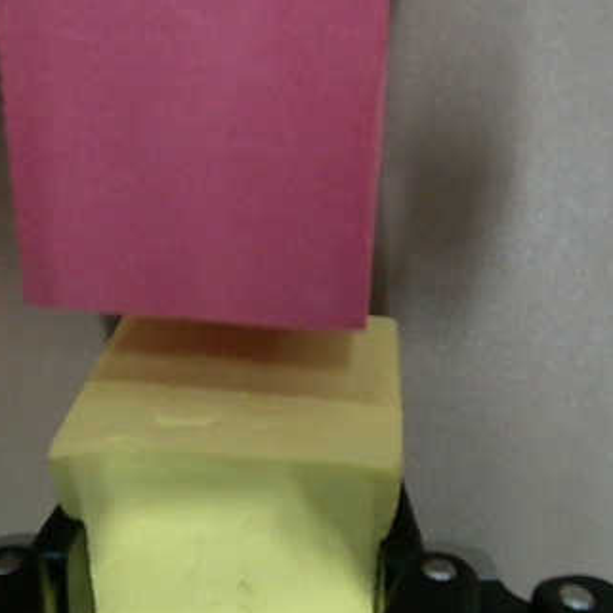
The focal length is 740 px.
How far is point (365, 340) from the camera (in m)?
0.16
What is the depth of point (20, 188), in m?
0.12
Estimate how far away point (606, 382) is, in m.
0.18
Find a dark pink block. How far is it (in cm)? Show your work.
Position in the image: (195, 81)
Endpoints: (8, 124), (380, 137)
Size in the image = sqrt((380 - 8)**2 + (137 - 124)**2) = 372 px
Actual size ~ 5.8 cm
Distance = focal length * actual size / size in the image = 740 * 5.8 / 372 = 11.5 cm
